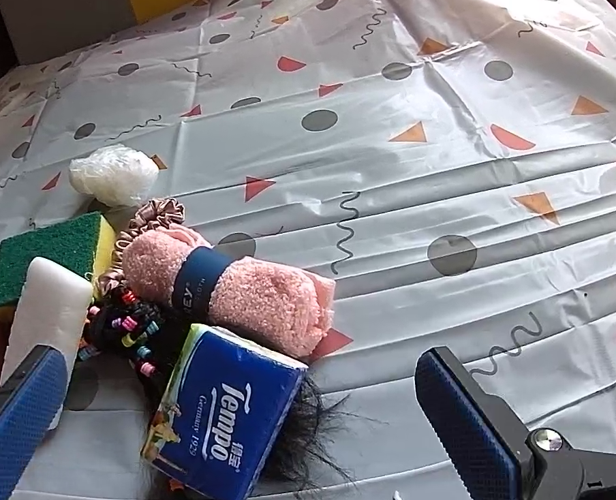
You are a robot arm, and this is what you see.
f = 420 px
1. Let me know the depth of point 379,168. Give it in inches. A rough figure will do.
Roughly 12 inches.
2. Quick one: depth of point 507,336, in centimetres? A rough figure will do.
About 20 centimetres from the camera.
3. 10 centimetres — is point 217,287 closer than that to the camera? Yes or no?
No.
